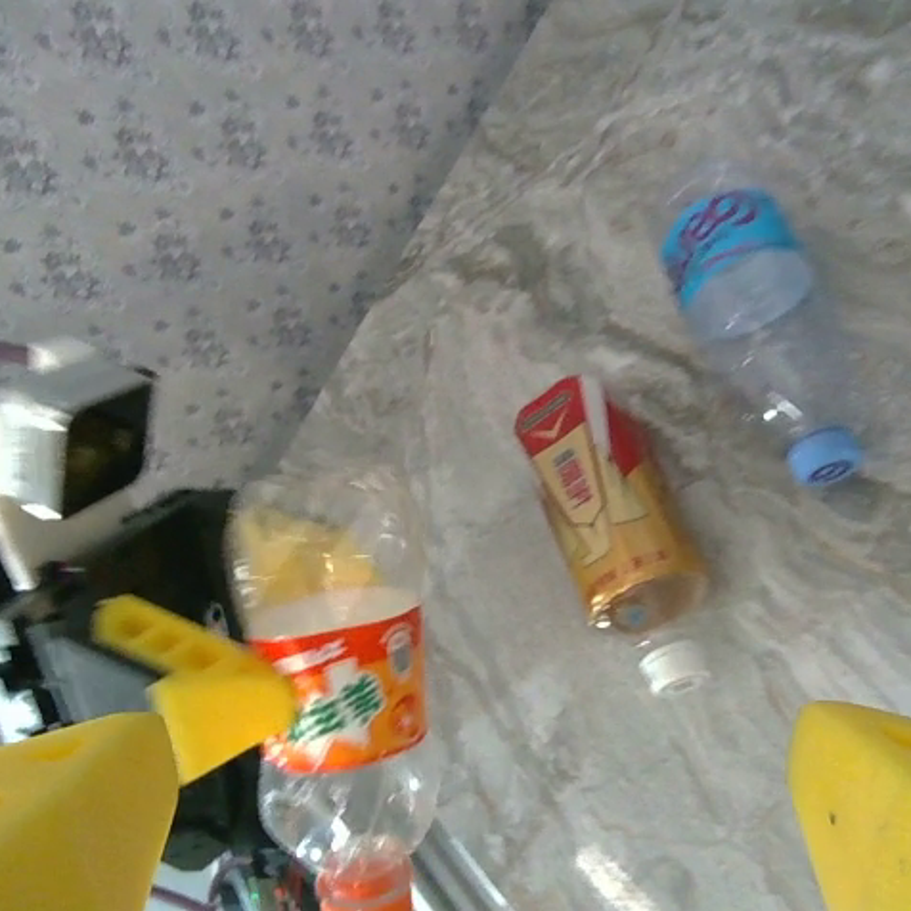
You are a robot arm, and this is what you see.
Prompt: Where is the bottle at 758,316 relative to the red cap at 366,888 in the image, left or right?
Response: right

Prompt: Horizontally, relative to the blue label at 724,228, is the red cap at 366,888 left or right in the picture?
Response: left

Prompt: With respect to the image's vertical axis, is the bottle displaced down or up from the red cap at 366,888?
Response: up

Prompt: Suppose the red cap at 366,888 doesn't move. Would the bottle have to travel farther from the camera or closer to the camera to reach it?
Response: closer

